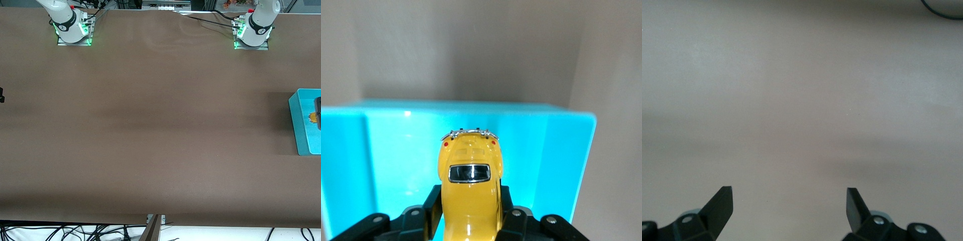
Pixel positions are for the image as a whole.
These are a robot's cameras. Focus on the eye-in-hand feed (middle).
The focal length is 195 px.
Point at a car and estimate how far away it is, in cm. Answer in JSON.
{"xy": [470, 193], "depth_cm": 12.0}
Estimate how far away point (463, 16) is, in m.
0.27
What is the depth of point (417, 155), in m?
0.31
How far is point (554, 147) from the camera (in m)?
0.33
